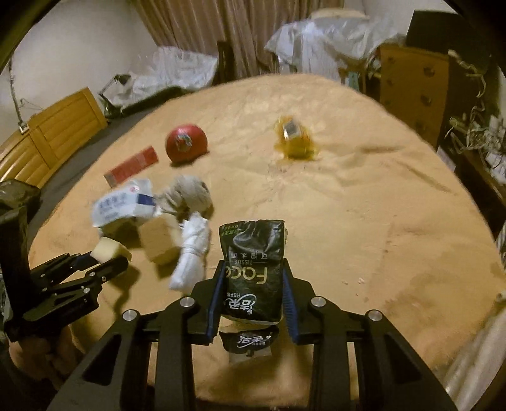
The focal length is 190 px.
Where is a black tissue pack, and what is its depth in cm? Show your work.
Position in the image: (253, 269)
Opposite edges: (224, 273), (283, 273)
Apparent span = 283 - 224 = 59 px
Physical span ~ 3.3 cm
Distance = focal length * physical span / apparent span = 190 * 3.3 / 59 = 10.6 cm
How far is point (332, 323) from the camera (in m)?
0.06
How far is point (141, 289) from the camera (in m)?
0.17
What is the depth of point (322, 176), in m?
0.23
